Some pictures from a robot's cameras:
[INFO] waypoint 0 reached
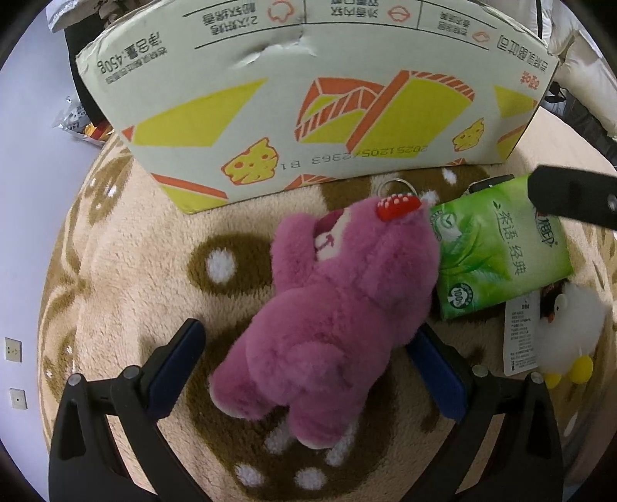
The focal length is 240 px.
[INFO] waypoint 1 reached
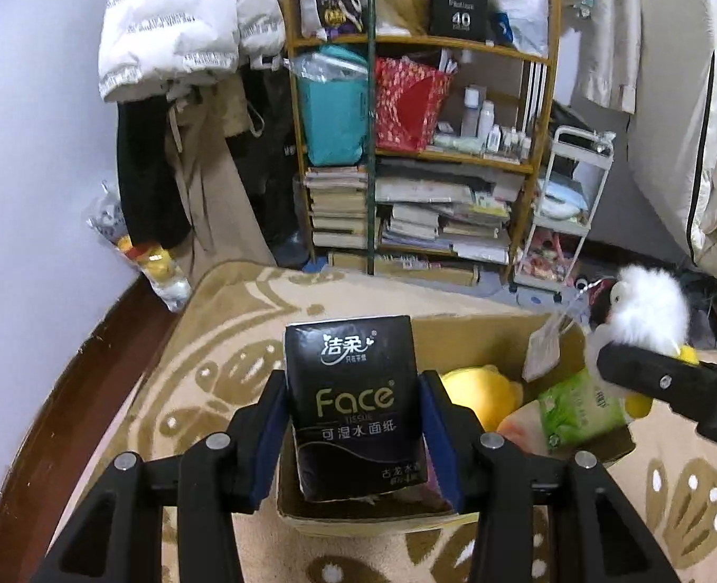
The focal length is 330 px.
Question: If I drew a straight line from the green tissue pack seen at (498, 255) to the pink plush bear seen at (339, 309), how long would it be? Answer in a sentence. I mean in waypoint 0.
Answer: The real-world distance between the green tissue pack seen at (498, 255) and the pink plush bear seen at (339, 309) is approximately 7.4 centimeters.

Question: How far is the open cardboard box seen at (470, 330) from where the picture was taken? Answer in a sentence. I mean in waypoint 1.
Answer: The open cardboard box seen at (470, 330) has a depth from the camera of 25.3 centimeters.

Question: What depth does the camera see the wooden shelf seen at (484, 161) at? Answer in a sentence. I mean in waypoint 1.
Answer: The depth of the wooden shelf seen at (484, 161) is 79.6 centimeters.

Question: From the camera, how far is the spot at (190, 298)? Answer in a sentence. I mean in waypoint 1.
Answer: The spot at (190, 298) is at a depth of 56.2 centimeters.

